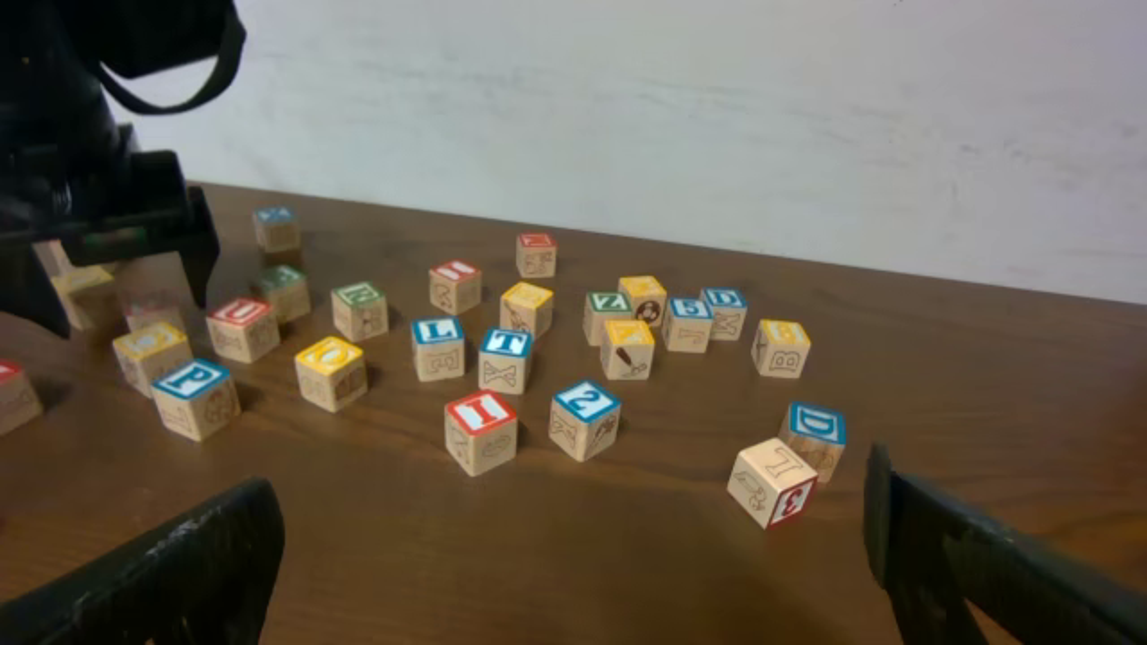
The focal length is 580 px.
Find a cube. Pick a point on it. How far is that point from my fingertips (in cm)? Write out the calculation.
Where the fingertips would meet: pixel (566, 533), depth: about 9.5 cm
Cube: pixel (775, 477), depth: about 29.7 cm
Ahead = object depth - fingertip depth = 29.7 - 9.5 = 20.2 cm
Right of the fingertips: about 10.6 cm
Down from the fingertips: about 4.6 cm
Total distance = sqrt(ahead^2 + right^2 + down^2) = sqrt(20.2^2 + 10.6^2 + 4.6^2) = 23.3 cm
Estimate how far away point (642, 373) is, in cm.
40.4
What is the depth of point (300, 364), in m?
0.345
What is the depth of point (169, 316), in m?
0.379
